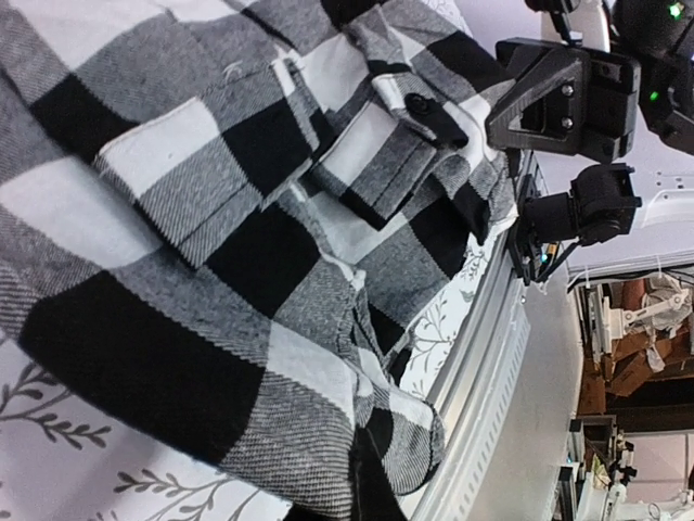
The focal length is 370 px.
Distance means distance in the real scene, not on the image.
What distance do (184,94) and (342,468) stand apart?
0.109 meters

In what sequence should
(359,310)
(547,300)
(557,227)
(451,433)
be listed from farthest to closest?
(547,300) → (557,227) → (451,433) → (359,310)

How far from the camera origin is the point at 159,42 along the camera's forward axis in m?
0.093

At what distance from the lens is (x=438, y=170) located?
0.518 ft

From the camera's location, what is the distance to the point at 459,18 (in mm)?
441

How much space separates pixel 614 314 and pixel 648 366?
3395mm

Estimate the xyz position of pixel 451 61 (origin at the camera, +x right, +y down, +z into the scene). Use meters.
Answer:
(0.056, -0.100, 0.168)

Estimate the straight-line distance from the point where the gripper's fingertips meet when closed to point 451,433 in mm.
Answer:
190

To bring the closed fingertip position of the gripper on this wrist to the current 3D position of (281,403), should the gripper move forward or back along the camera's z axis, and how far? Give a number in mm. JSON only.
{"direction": "back", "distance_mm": 21}

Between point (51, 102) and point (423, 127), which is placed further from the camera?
point (423, 127)

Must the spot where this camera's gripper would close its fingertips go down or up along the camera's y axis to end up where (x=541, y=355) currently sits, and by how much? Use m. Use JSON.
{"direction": "down", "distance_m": 0.085}

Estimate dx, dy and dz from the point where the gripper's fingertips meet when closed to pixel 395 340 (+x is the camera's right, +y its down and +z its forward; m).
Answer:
(0.022, -0.015, 0.064)

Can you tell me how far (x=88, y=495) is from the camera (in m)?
0.085

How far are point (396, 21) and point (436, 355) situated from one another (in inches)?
8.29

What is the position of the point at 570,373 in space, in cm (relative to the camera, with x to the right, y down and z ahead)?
(44.9, 23.4, 61.2)

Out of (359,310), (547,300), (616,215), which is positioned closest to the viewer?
(359,310)

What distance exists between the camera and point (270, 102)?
0.413 ft

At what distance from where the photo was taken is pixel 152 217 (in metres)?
0.084

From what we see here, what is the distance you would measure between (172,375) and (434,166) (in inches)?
5.04

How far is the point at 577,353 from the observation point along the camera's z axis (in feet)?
2.245

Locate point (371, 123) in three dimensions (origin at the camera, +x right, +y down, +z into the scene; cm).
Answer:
(1.2, -5.7, 15.3)

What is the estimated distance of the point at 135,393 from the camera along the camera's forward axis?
6.4cm

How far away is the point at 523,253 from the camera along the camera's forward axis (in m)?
0.395

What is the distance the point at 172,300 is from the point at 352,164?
9.3 centimetres

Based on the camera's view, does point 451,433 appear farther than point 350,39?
Yes

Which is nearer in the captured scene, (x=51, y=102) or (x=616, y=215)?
(x=51, y=102)

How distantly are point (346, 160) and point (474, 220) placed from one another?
0.069 meters
